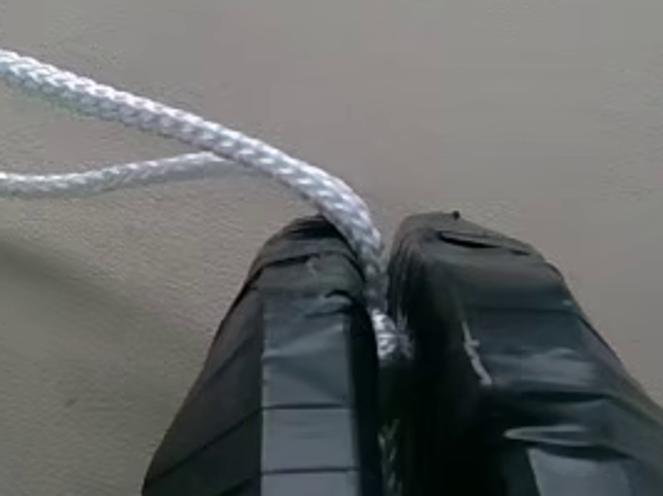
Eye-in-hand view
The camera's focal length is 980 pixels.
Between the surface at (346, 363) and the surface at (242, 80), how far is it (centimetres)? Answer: 6.4 cm
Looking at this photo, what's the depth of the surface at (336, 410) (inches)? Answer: 2.6 in
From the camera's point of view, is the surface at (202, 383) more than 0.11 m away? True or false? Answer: false
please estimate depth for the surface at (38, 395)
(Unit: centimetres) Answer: 10.5 cm
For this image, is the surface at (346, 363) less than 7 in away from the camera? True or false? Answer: true
